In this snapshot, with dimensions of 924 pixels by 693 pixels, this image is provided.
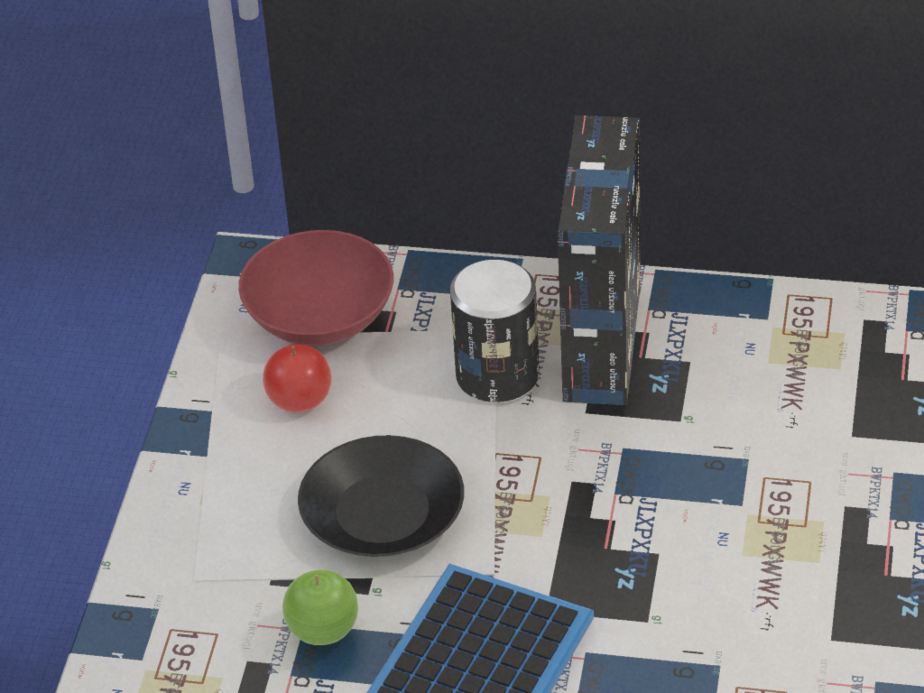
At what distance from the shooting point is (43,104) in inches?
154.53

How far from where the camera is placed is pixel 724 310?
257.3cm

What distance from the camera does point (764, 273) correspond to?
2965 mm

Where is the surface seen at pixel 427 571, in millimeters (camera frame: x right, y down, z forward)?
(-29, 187, 2358)

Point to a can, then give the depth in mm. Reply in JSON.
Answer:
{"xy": [494, 330], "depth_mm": 2433}

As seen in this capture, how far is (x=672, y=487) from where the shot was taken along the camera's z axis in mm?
2417

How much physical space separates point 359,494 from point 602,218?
31.4 centimetres

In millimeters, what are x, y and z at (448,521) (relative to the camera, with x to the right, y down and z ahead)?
(-12, 146, 2372)

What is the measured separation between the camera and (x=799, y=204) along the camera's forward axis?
2.892 m

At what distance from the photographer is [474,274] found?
245.8cm

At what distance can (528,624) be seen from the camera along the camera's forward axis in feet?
7.509

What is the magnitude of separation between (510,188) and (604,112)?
0.148m

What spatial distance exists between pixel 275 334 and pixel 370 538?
0.241m

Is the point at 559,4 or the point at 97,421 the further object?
the point at 97,421

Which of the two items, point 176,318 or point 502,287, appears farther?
point 176,318

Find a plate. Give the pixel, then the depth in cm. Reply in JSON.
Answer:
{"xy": [381, 495], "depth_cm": 241.8}

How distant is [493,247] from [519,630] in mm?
789

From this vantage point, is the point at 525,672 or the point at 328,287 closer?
the point at 525,672

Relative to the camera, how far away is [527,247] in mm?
2996
